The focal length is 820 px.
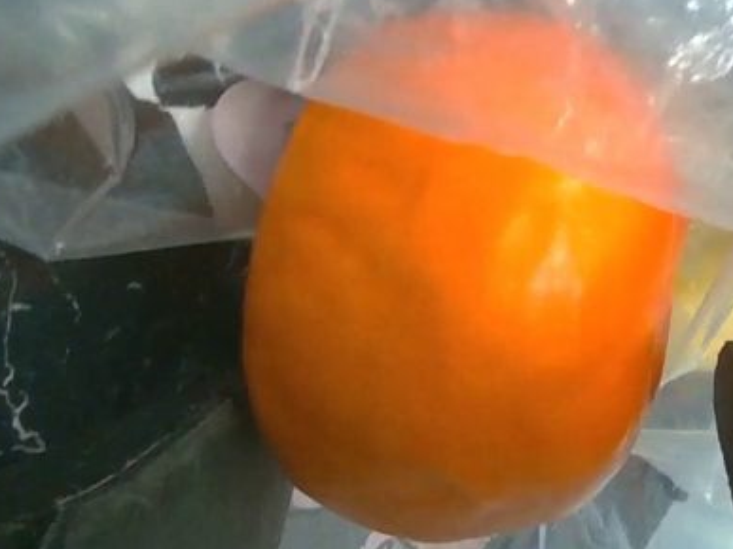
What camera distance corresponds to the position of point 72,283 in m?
0.121

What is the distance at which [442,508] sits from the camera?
0.110 metres

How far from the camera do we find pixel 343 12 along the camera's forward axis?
11.6 cm

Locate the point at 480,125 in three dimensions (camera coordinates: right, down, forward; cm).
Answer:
(1.5, -1.9, 10.5)

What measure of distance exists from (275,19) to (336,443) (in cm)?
5.8

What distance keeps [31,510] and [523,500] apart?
0.195ft

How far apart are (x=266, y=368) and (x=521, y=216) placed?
1.58 inches

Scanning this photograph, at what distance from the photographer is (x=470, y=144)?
0.104m

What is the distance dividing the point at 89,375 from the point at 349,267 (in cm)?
4.6

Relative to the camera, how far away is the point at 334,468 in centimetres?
11.2

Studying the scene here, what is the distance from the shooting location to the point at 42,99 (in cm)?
10.9

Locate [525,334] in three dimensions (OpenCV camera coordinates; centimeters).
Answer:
(2.0, 0.7, 9.9)

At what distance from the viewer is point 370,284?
0.342ft

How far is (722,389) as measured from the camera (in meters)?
0.133

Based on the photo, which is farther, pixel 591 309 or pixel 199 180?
pixel 199 180

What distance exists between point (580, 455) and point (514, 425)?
0.038 ft

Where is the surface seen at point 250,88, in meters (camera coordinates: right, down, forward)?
(-0.017, -0.029, 0.131)

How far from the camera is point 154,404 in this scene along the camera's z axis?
0.114 m

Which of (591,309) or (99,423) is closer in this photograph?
(591,309)

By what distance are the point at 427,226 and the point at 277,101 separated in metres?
0.046
